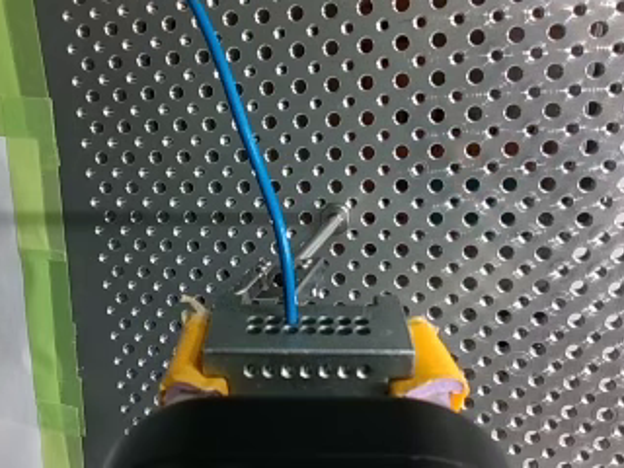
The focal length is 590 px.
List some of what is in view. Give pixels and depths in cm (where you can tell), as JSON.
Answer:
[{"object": "thin post", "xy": [320, 242], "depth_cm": 30.9}, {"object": "blue cable", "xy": [252, 155]}, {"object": "grey connector", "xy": [309, 342], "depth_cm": 11.2}]

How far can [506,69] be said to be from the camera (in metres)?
0.323

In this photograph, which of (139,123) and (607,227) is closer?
(607,227)

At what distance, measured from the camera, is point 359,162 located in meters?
0.354

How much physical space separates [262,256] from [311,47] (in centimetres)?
13.3

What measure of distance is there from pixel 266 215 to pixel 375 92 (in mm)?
102

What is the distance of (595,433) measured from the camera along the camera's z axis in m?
0.361

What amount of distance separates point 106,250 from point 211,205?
0.294 feet

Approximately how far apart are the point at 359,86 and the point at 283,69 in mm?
48

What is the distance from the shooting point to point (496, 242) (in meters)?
0.347

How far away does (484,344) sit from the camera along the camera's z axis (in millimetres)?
364

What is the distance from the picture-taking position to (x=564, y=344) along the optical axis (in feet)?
1.154

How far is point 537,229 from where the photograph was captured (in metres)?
0.339

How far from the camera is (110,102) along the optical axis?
0.384 m

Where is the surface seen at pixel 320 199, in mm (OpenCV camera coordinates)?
(5, -21, 369)

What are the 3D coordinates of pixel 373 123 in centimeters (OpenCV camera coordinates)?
(3.6, -6.4, 34.7)

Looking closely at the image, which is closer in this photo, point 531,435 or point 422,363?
point 422,363

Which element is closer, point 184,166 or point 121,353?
point 184,166
